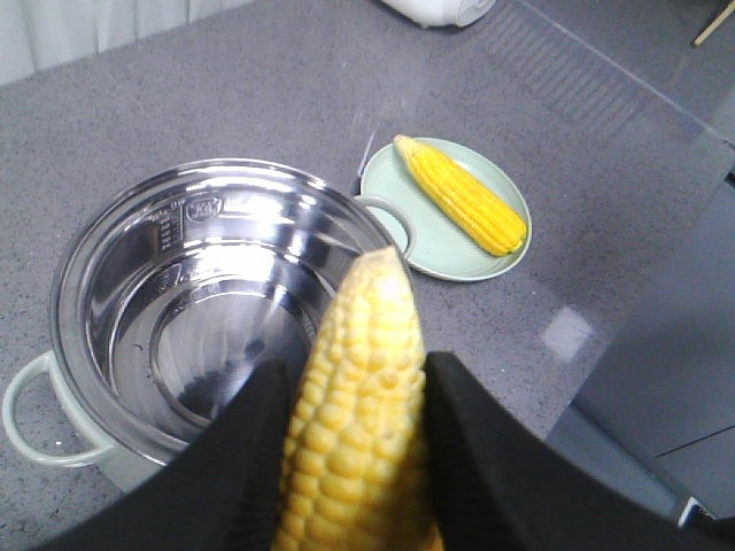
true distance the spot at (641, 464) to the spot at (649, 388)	28.4 centimeters.
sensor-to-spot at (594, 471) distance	143.0 centimeters.
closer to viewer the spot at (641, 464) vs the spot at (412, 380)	The spot at (412, 380).
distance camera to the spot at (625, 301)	64.1 centimeters.
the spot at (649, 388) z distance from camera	127.3 centimeters.
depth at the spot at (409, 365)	10.4 centimeters.
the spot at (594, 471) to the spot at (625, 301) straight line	97.5 centimeters.
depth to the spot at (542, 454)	7.6 centimeters.
